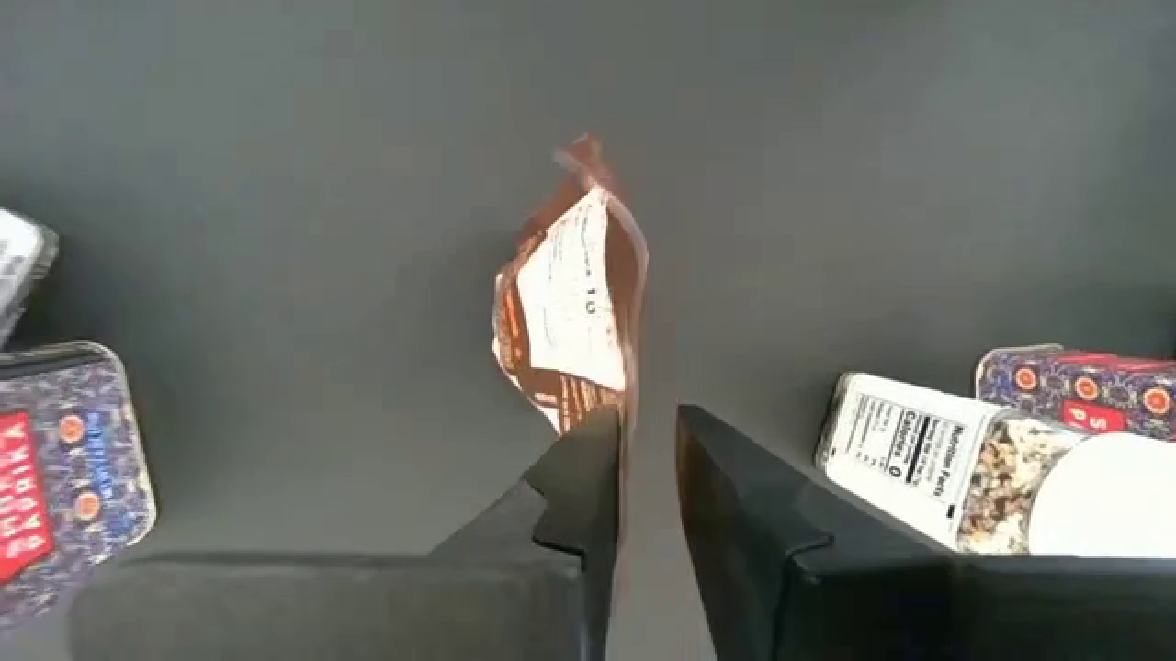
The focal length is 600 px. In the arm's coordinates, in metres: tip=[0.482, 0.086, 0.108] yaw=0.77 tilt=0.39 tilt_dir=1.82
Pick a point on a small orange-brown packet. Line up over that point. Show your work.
Small orange-brown packet: at (574, 292)
Spot straight below the gripper: (565, 386)
Offset right in the picture ≈ -0.011 m
Offset up in the picture ≈ 0.027 m
Picture right, in the arm's axes = (cos(yaw), sin(yaw)) = (cos(0.77), sin(0.77)) = (0.718, 0.696)
Picture up, in the arm's axes = (-sin(yaw), cos(yaw)) = (-0.696, 0.718)
Move = offset right * picture right + offset up * picture up = -0.011 * (0.718, 0.696) + 0.027 * (-0.696, 0.718) = (-0.027, 0.012) m
Target = tip + move = (0.482, 0.086) + (-0.027, 0.012) = (0.455, 0.098) m
Distance to move = sqrt((-0.027)^2 + 0.012^2) = 0.030 m
Lined up already (within 0.02 m)? 0.030 >= 0.02, so no
